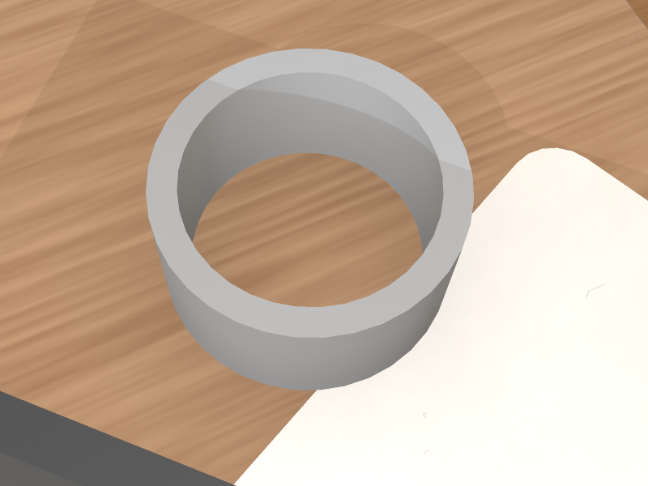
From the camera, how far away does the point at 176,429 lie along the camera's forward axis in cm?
30.2

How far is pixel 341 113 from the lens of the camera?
31.9 centimetres

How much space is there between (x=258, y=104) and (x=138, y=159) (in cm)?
5.5

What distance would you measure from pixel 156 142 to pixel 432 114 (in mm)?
81

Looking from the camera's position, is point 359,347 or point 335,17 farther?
point 335,17

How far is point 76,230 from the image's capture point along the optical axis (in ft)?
1.08

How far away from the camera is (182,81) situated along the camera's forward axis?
35.5 cm

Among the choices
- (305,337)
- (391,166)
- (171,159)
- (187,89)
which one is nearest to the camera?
(305,337)

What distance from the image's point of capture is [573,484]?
0.30 metres

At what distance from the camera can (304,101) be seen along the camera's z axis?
0.32m

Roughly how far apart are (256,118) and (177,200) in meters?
0.05

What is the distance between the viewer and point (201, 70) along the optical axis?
358 mm

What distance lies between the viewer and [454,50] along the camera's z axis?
0.36 metres

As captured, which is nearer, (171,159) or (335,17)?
(171,159)

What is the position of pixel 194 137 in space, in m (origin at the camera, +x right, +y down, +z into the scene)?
(-0.038, -0.031, 0.294)

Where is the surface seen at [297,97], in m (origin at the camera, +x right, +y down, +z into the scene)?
(-0.008, -0.046, 0.313)

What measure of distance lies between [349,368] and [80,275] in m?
0.10

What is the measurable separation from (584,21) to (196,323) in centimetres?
18.9

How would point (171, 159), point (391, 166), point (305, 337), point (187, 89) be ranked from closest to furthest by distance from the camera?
point (305, 337)
point (171, 159)
point (391, 166)
point (187, 89)

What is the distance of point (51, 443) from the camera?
0.421 feet

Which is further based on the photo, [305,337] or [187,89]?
[187,89]

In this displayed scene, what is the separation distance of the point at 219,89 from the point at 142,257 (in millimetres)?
65

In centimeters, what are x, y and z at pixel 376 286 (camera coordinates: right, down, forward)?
(1.7, 1.4, 32.4)
